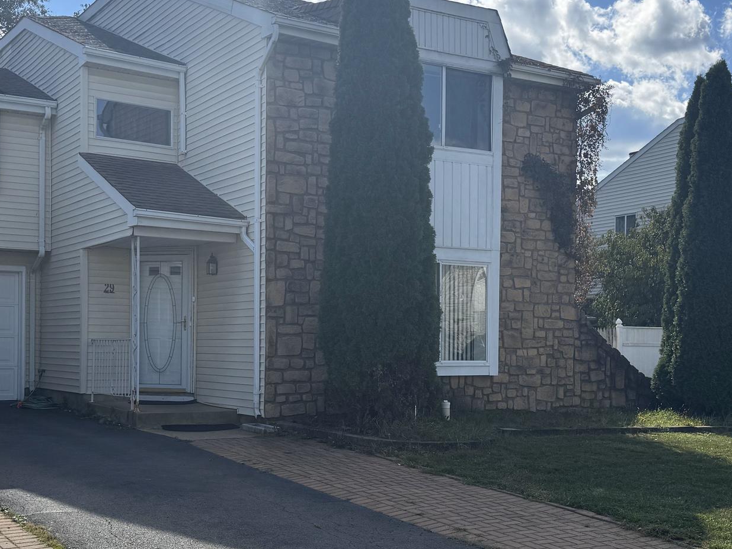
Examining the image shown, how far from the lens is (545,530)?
7.59 m

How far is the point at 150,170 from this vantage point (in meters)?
15.7

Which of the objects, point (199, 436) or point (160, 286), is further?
point (160, 286)

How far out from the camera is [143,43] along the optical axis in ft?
58.5

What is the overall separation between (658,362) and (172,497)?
10.8 metres

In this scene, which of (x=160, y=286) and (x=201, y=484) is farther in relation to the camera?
(x=160, y=286)

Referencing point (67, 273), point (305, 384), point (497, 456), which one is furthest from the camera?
point (67, 273)

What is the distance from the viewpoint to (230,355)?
1437 centimetres

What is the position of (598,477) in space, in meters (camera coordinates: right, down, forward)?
(2.36, 2.06, 9.87)

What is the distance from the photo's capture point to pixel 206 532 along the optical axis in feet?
23.5

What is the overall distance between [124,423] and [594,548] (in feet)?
27.3

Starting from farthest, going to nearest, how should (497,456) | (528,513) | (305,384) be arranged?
(305,384) → (497,456) → (528,513)

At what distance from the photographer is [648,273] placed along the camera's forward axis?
25.5m

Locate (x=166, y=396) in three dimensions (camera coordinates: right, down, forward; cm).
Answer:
(-308, 189, 1507)

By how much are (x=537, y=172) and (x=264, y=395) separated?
5932mm

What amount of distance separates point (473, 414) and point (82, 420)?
579 centimetres

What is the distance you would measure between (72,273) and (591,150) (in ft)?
29.5

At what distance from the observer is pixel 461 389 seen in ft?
49.6

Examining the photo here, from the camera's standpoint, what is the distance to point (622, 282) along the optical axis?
25754 mm

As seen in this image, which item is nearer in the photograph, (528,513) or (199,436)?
(528,513)

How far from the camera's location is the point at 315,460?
423 inches

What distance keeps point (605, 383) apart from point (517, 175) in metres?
3.88

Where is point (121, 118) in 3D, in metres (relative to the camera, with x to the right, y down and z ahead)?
(-4.04, -2.56, 16.45)
